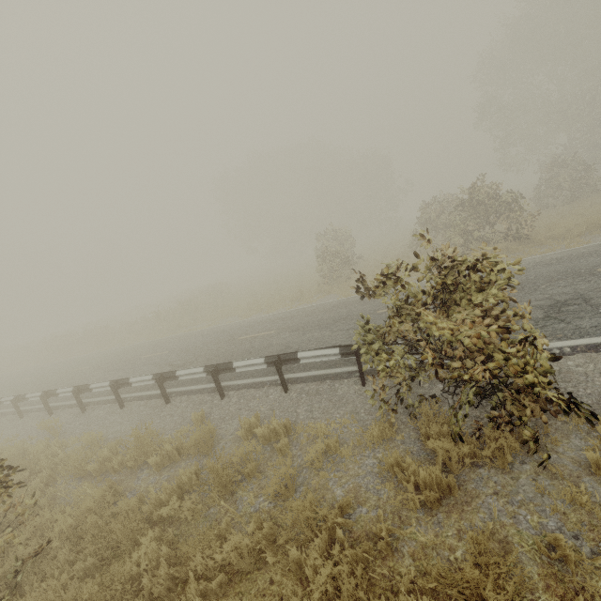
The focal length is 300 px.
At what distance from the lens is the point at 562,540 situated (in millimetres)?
2709

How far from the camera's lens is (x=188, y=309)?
905 inches

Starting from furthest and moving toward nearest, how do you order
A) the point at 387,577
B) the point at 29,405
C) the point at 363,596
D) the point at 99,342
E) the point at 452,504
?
the point at 99,342
the point at 29,405
the point at 452,504
the point at 387,577
the point at 363,596

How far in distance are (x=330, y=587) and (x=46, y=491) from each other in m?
6.92

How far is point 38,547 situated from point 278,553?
345 cm

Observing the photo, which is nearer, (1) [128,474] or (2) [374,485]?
(2) [374,485]

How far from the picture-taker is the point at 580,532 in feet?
9.50

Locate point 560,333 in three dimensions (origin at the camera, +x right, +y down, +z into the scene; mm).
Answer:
(5036, 647, 5828)

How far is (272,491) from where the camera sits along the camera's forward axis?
398cm

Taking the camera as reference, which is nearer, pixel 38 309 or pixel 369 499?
pixel 369 499

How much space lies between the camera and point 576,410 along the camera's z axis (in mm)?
3320

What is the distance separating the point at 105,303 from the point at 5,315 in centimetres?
1623

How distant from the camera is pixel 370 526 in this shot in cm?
361

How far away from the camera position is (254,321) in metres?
15.1

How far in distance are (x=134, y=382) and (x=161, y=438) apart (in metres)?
3.77

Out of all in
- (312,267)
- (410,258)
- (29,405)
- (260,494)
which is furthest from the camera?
(312,267)

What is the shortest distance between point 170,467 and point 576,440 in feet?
21.5
